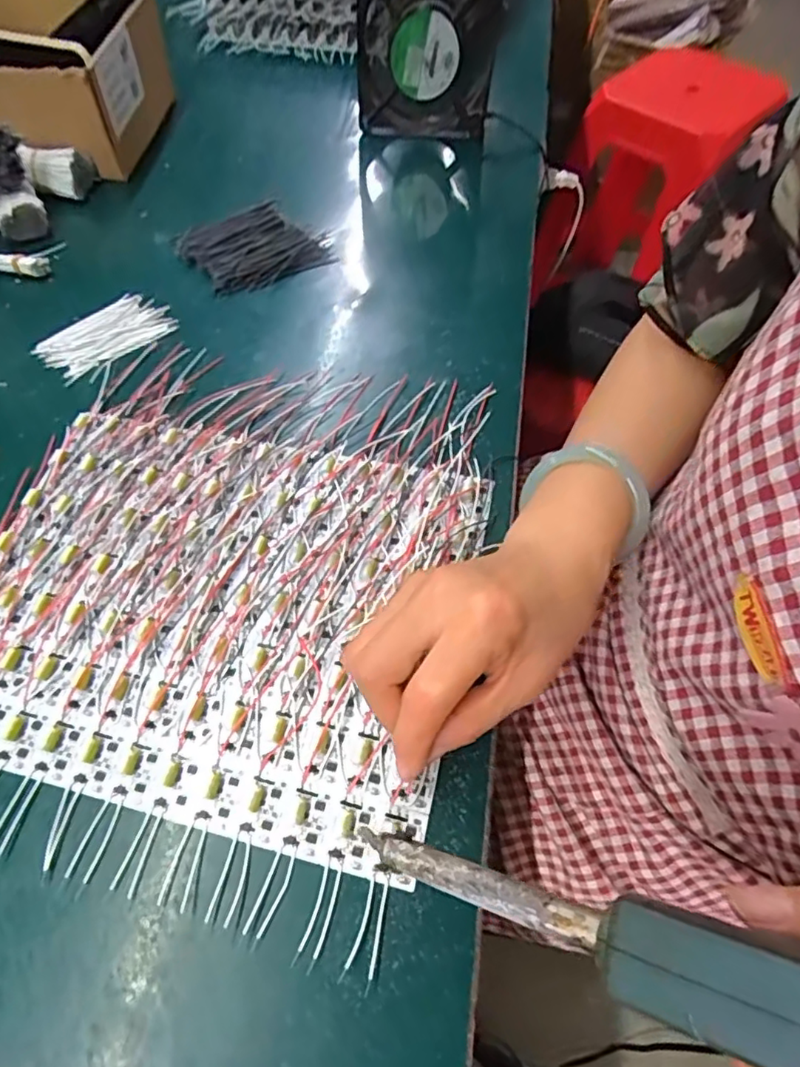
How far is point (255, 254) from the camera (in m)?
0.476
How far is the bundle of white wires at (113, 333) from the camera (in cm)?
44.9
